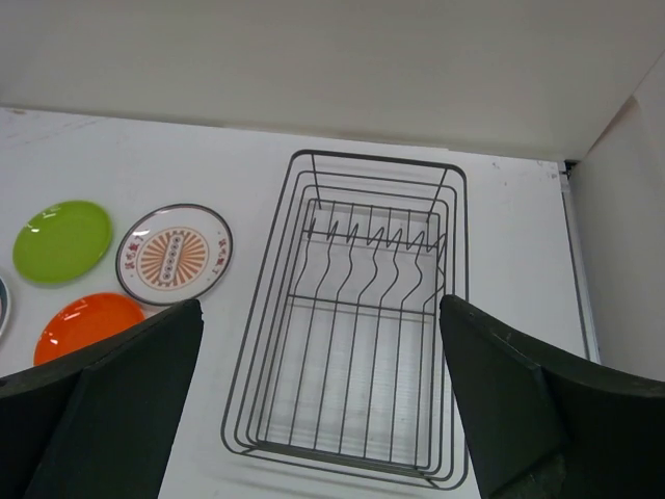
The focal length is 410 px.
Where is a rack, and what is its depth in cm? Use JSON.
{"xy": [340, 385], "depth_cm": 53.9}
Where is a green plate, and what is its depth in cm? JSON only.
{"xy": [65, 239], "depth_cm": 65.3}
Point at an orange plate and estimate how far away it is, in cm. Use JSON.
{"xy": [96, 317], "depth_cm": 58.6}
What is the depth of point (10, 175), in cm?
72.6
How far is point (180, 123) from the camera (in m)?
0.783
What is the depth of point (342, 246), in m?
0.642
